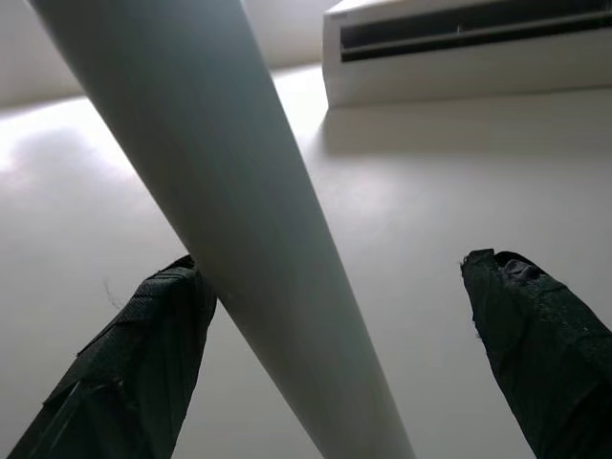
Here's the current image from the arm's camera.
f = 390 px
- distance from camera to pixel [207, 272]?
Options: 0.162 meters | 0.075 meters
- 0.075 meters
- the depth at pixel [189, 377]?
Options: 0.125 meters | 0.082 meters
- 0.082 meters
- How far does the camera sit from pixel [303, 357]?
Options: 0.147 meters | 0.082 meters
- 0.082 meters
- From where this photo was taken, how far away is pixel [531, 321]?
Options: 0.071 meters | 0.116 meters
- 0.071 meters
- Let me check the distance from pixel [207, 272] to pixel [189, 377].
Options: 0.025 meters | 0.072 meters | 0.043 meters
- 0.025 meters
- Tell me the distance between the camera and pixel [285, 367].
Options: 0.231 meters | 0.084 meters | 0.139 meters
- 0.084 meters
- depth of pixel [151, 389]
Options: 0.066 meters | 0.041 meters
- 0.066 meters
- Say how far pixel [151, 389] is from pixel [530, 284].
Options: 0.038 meters | 0.073 meters
- 0.073 meters
